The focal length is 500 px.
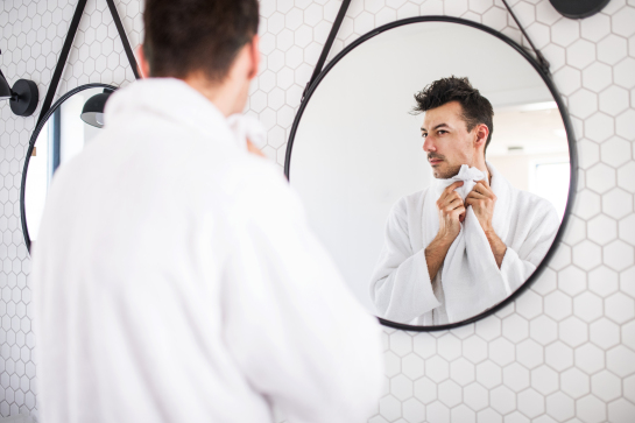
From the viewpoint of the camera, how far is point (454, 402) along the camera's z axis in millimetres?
1121

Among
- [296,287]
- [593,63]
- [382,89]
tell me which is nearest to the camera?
[296,287]

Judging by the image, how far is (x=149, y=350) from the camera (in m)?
0.50

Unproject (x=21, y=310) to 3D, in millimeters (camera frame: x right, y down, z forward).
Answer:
(-1030, 344, 1749)

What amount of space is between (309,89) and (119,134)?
2.60 feet

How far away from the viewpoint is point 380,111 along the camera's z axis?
46.8 inches

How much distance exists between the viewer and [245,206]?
49 centimetres

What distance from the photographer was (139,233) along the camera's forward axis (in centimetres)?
49

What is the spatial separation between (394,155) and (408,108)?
0.11m

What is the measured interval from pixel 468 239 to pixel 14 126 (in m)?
1.67

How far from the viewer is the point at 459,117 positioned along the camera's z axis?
1.10m

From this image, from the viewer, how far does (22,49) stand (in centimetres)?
185

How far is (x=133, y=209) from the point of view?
0.50 meters

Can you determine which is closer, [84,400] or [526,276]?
[84,400]

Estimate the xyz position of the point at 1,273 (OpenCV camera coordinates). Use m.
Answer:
(-1.14, 0.22, 1.82)

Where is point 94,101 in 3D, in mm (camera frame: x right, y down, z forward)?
(-679, -334, 1519)

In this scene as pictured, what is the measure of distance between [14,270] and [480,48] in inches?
66.7

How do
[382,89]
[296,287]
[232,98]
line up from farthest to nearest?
[382,89]
[232,98]
[296,287]

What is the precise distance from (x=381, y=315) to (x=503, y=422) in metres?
0.34

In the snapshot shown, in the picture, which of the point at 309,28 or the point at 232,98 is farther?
the point at 309,28

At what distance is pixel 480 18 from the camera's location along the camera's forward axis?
1.11 m

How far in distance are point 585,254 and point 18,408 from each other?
6.00 feet
